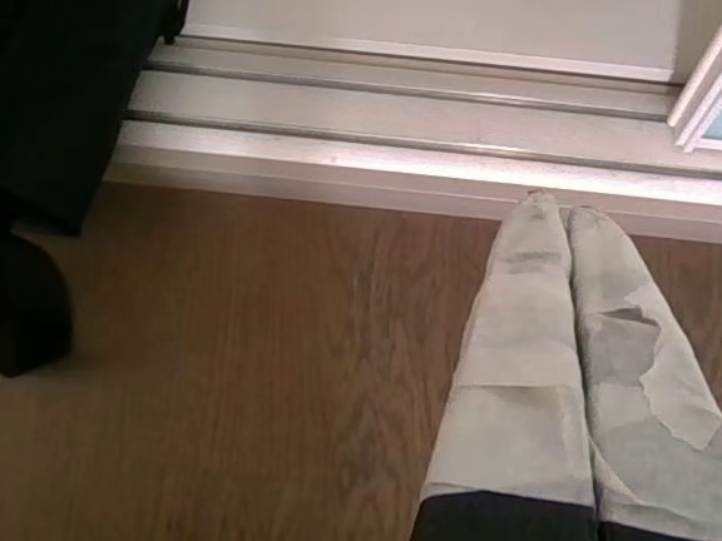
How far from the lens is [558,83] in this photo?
57.2 centimetres

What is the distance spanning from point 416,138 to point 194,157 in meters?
0.164

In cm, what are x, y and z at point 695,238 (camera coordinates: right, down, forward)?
(26.1, -2.5, 59.7)

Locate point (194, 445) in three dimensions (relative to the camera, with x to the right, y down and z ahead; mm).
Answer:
(-122, 132, 630)

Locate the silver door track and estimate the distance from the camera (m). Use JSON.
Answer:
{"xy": [431, 119], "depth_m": 0.582}

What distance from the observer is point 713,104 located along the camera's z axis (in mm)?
473

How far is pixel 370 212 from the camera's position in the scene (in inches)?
25.36

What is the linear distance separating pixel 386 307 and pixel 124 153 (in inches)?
8.85

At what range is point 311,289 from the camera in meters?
0.640

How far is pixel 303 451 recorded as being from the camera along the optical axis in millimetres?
618

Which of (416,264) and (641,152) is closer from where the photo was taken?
(641,152)

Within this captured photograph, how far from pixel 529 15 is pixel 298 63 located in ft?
0.566

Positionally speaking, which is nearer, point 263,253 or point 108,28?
point 108,28

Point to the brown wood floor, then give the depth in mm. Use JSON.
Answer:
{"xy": [245, 468], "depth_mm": 622}

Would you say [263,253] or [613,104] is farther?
[263,253]

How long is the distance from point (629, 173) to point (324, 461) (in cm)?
31.1

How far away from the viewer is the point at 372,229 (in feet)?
2.104

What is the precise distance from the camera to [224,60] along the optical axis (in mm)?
611

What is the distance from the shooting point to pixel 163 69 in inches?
24.27
